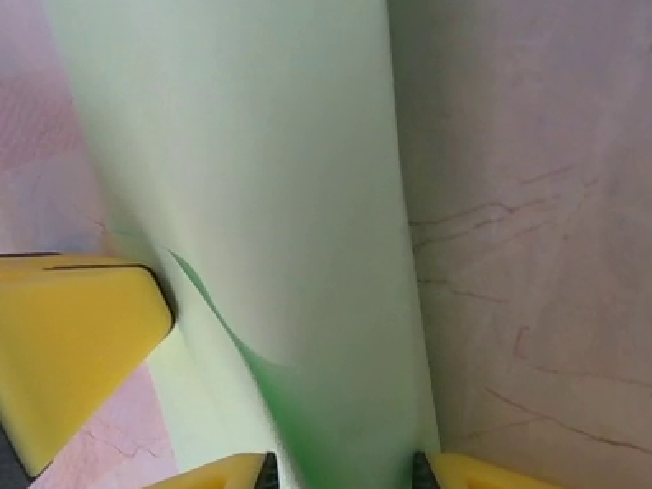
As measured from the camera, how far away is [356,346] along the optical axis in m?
0.091

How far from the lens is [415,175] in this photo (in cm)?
8.0

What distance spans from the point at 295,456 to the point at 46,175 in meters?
0.101

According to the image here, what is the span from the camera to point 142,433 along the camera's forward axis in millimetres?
191

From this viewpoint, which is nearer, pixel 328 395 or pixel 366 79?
pixel 366 79

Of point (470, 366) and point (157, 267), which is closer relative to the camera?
point (470, 366)

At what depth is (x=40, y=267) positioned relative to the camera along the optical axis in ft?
0.447

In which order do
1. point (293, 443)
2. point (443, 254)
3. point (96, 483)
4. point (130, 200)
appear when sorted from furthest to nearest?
point (96, 483) → point (130, 200) → point (293, 443) → point (443, 254)

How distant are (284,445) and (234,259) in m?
0.034

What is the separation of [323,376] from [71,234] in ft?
0.329

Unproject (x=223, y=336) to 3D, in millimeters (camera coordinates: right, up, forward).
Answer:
(-18, -17, 117)

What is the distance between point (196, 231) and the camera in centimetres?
11.0

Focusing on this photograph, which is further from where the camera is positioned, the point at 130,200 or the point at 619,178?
the point at 130,200

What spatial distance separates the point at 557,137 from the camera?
6.6cm

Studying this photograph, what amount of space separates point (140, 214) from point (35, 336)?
0.099 feet

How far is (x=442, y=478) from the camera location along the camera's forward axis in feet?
0.260

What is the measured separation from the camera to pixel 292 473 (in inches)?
4.42

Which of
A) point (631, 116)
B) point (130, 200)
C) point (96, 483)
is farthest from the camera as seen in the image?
point (96, 483)

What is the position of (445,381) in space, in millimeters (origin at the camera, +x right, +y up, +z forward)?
(17, -19, 91)

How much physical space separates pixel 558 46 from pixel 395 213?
2.8 cm

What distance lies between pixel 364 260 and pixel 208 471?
0.033m

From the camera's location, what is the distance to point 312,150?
0.270 feet

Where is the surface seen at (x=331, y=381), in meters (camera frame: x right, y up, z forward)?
(0.001, -0.020, 0.095)
